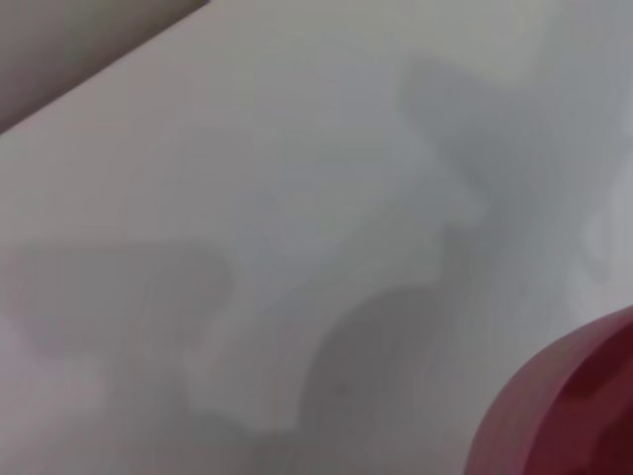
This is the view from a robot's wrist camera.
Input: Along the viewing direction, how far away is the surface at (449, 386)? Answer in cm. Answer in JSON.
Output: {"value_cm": 27.7}
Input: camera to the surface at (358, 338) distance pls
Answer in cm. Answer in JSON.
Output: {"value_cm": 28.1}
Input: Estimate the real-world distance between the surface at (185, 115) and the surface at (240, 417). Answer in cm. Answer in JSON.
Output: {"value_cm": 15.7}
